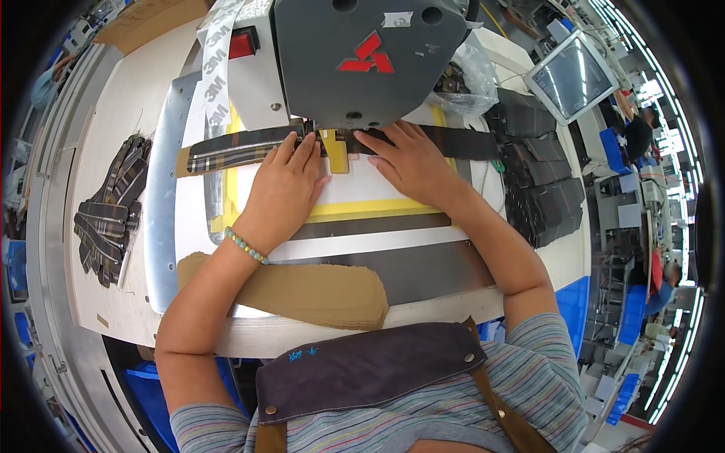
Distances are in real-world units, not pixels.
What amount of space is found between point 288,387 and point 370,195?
0.871ft

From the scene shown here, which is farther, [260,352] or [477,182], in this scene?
[477,182]

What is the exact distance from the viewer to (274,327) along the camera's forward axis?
0.985ft

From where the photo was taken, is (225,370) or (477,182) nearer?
(477,182)

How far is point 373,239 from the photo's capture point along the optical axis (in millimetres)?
319

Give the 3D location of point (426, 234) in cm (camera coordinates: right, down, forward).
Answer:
(9.9, -0.2, 33.1)

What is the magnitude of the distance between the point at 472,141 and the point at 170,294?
56.5 centimetres

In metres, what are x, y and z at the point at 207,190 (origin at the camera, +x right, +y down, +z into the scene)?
(-0.221, -0.067, 0.286)

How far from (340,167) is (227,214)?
0.173 metres

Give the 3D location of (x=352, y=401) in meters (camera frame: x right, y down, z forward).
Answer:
(-0.006, 0.162, 0.184)

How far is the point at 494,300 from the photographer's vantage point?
0.360m

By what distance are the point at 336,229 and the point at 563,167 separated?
56.0cm

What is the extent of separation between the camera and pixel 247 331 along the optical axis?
0.294 meters

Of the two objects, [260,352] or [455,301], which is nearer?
[260,352]

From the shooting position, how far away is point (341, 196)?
1.042 ft

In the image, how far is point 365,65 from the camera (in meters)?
0.117

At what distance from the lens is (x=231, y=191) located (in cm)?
29.3

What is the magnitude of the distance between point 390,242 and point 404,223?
36 millimetres

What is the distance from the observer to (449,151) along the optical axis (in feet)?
1.126

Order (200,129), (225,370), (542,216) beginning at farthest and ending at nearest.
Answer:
(225,370) → (542,216) → (200,129)

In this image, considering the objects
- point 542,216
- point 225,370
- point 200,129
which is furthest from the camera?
point 225,370

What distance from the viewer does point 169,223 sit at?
0.272 m

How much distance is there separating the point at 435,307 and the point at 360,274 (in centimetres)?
13.8
